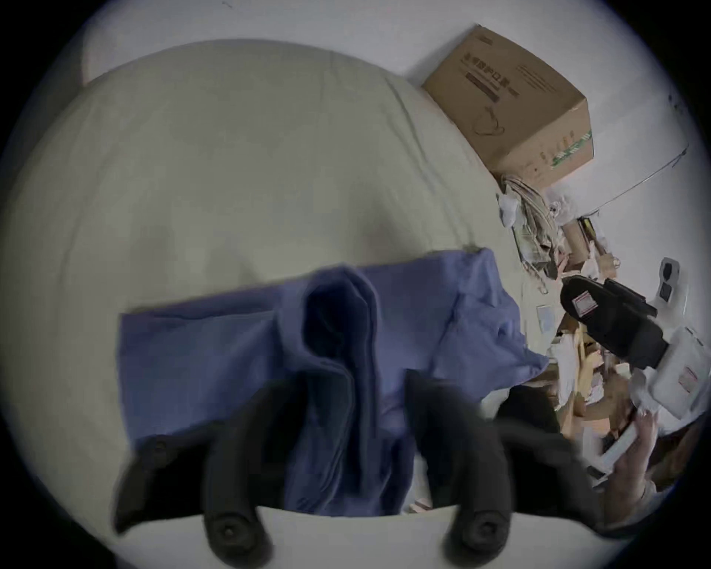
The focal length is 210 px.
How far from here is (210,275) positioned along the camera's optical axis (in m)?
0.13

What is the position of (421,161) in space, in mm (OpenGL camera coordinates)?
(115, 218, -317)

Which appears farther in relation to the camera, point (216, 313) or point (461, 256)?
point (461, 256)

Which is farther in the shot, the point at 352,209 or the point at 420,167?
the point at 420,167

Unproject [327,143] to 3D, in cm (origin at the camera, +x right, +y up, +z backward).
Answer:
(-3.5, 18.0, -22.7)

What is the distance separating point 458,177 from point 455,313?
332 millimetres

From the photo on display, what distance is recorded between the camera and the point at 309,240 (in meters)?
0.18

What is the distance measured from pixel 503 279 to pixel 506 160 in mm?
512

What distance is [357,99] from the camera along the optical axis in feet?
1.02

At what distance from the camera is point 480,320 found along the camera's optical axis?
0.637 feet

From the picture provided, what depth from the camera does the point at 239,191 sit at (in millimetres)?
159

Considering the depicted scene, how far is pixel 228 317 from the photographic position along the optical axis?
108 mm

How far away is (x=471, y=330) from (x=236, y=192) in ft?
0.85

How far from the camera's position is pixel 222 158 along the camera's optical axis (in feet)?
0.52

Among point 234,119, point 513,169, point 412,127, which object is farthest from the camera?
point 513,169

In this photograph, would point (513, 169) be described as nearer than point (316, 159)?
No

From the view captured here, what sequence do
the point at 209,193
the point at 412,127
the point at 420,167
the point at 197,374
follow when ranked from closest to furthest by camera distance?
1. the point at 197,374
2. the point at 209,193
3. the point at 420,167
4. the point at 412,127

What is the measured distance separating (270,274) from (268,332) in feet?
0.18

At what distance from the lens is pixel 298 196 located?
184mm

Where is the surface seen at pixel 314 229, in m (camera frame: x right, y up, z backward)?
(-0.037, 0.050, -0.181)

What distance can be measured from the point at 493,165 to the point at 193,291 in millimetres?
835

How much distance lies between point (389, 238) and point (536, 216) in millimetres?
617

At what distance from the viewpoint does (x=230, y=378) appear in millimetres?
94
